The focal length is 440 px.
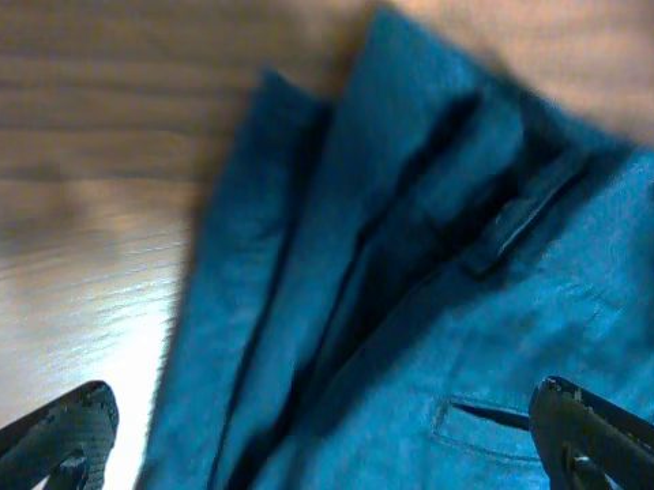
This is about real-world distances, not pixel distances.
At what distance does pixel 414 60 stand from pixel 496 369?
0.137m

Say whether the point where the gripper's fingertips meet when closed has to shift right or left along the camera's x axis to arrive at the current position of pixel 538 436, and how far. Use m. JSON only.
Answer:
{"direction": "right", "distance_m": 0.046}

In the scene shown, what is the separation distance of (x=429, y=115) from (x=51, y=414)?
0.150 meters

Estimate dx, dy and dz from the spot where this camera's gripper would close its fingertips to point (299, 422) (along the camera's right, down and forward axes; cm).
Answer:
(-0.9, 3.3, 7.2)

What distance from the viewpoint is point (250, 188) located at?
0.486 ft

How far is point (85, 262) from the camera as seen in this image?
13.4 centimetres

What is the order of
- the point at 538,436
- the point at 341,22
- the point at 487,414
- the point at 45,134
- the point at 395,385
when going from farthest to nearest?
the point at 487,414 > the point at 395,385 > the point at 341,22 > the point at 45,134 > the point at 538,436

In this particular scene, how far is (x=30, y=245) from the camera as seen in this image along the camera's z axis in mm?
128

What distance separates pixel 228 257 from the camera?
149mm

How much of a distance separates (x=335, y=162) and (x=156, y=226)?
64 mm

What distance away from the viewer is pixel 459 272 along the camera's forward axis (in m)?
0.184

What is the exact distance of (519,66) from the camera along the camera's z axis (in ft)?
0.591

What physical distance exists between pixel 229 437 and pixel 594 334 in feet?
0.594

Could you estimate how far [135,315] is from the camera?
0.141 metres

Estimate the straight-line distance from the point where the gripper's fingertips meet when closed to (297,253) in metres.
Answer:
0.070

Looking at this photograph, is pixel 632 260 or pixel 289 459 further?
pixel 632 260

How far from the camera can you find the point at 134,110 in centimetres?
13.3

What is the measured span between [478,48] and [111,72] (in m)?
0.133

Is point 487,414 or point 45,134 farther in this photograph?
point 487,414

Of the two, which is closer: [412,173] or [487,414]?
[412,173]

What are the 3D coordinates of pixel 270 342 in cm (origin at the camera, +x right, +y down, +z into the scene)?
(-2.0, 3.5, 15.8)

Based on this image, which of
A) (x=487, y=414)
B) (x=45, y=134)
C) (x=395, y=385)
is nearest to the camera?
(x=45, y=134)

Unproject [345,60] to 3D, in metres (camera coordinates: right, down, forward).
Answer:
(0.006, -0.064, 0.154)

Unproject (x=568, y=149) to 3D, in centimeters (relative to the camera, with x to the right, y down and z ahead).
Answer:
(10.7, -4.3, 19.6)

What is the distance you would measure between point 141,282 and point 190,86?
6.4cm

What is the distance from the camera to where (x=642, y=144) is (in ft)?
0.694

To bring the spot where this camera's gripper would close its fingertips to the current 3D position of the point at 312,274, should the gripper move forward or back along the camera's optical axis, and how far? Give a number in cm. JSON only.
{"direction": "forward", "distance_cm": 6.5}
